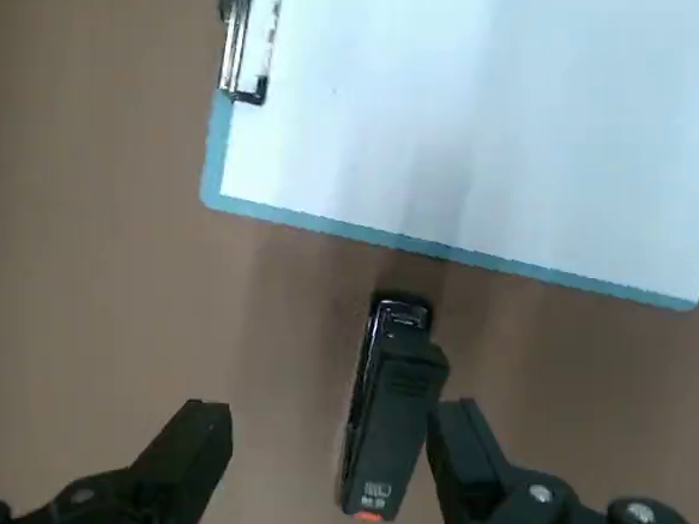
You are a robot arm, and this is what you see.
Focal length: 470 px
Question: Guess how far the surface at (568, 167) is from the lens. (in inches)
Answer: 10.5 inches

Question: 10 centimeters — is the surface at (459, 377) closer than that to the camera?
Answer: no

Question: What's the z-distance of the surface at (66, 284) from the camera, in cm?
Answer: 28.9 centimeters

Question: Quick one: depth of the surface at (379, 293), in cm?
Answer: 28.4 centimeters

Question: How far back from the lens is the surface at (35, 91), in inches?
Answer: 10.6 inches

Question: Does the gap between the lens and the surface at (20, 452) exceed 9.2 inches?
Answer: yes

